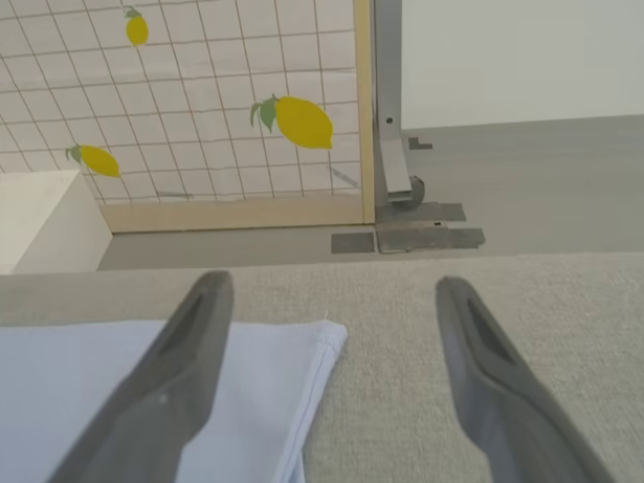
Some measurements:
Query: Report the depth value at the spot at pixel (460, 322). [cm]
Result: 9.1
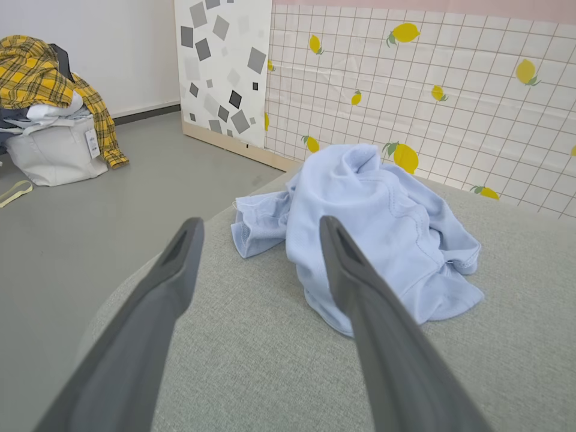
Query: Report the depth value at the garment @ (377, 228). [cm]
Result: 27.8
